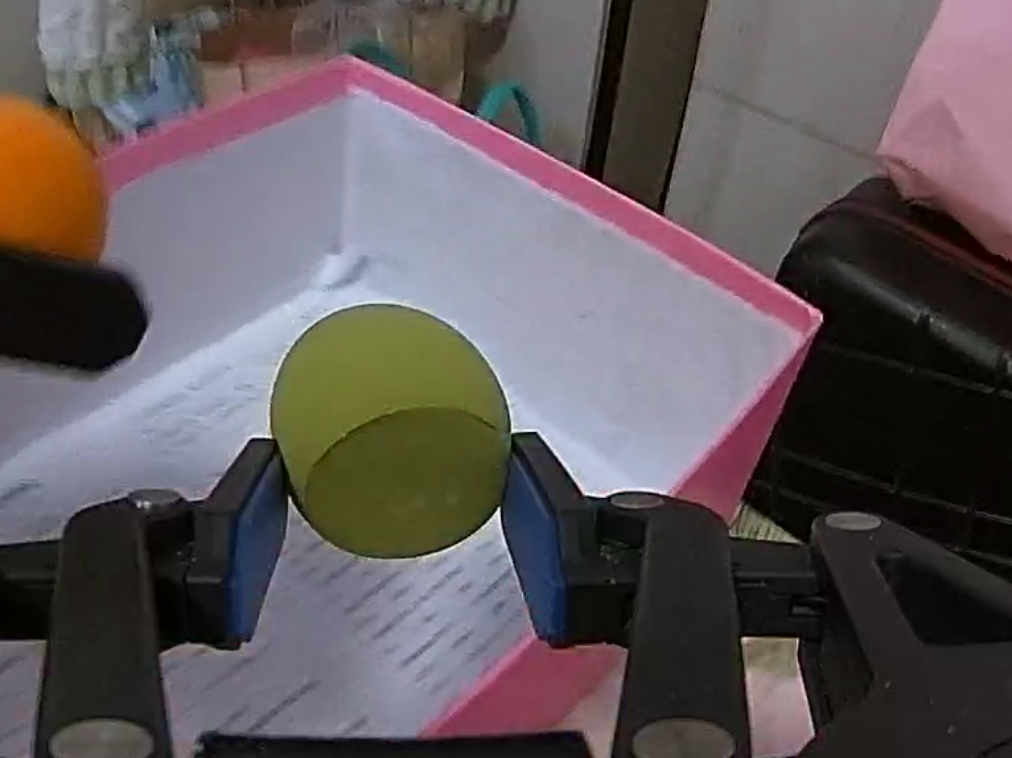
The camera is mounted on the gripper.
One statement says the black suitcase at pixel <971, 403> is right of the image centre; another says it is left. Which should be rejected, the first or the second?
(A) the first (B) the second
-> (B) the second
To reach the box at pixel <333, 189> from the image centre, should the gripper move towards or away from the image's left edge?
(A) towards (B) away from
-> (A) towards
